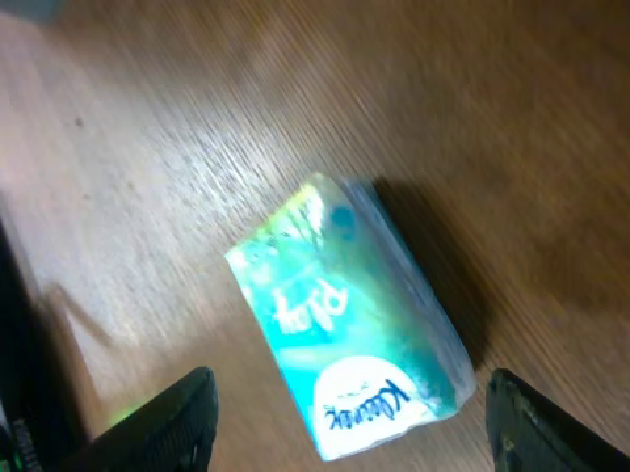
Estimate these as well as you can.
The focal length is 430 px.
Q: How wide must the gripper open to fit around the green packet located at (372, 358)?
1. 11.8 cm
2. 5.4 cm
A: 2. 5.4 cm
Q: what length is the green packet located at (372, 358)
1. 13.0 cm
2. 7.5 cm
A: 2. 7.5 cm
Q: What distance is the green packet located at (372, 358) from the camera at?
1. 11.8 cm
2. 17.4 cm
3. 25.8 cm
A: 1. 11.8 cm
